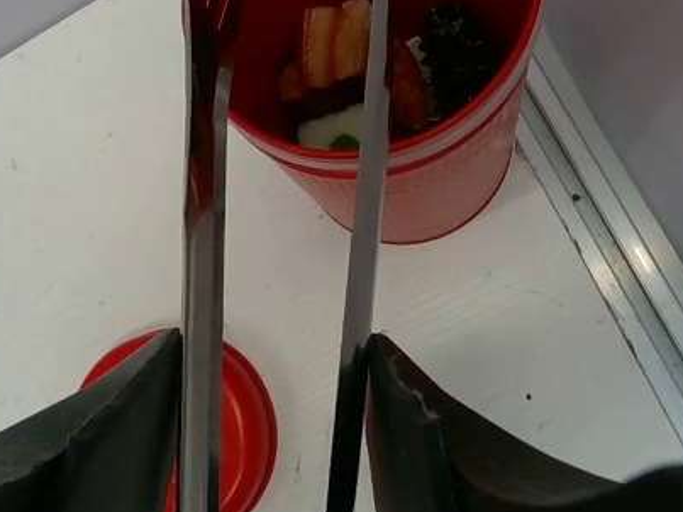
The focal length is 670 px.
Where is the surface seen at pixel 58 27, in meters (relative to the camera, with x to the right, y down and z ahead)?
(-0.170, -0.137, 0.392)

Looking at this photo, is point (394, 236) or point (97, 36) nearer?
point (394, 236)

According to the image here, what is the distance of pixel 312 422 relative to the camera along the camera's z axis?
0.330m

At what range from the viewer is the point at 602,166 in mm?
338

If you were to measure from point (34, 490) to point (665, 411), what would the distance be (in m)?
0.299

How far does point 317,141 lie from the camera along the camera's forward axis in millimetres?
313

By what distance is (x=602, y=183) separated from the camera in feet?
1.102

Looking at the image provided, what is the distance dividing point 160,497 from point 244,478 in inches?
7.94

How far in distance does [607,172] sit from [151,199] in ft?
0.782

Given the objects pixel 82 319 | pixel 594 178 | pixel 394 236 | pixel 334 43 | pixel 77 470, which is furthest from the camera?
pixel 82 319

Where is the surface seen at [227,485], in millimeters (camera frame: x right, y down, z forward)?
(-54, 110, 311)

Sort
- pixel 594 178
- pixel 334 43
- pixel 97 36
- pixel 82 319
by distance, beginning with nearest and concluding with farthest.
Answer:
pixel 334 43 < pixel 594 178 < pixel 82 319 < pixel 97 36

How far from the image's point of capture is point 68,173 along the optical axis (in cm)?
37.6

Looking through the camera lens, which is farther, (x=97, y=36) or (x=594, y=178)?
(x=97, y=36)

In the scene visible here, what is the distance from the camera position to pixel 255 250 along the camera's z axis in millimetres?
349

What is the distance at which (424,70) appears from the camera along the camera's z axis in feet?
0.966

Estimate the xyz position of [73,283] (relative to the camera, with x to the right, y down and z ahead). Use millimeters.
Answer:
(-151, 16, 366)

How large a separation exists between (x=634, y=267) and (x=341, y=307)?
5.54 inches

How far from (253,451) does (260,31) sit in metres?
0.190

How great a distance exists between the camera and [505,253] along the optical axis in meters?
0.324

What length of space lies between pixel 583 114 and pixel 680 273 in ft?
0.300

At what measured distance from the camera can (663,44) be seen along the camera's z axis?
0.256 metres
